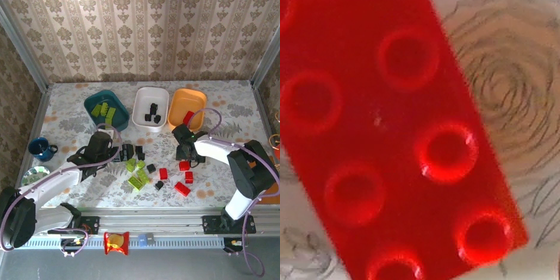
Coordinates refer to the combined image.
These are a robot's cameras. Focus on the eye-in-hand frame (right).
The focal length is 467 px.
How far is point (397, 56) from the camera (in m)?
0.071
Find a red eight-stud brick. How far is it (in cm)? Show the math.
Position in the image: (366, 102)
Edge pixels: (285, 148), (461, 71)
Span in the image = sqrt((461 - 285)**2 + (148 - 71)**2) = 192 px
True span ~ 3.0 cm
Depth = focal length * true span / span in the image = 467 * 3.0 / 192 = 7.3 cm
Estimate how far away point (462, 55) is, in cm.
9.5
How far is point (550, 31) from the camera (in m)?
0.096
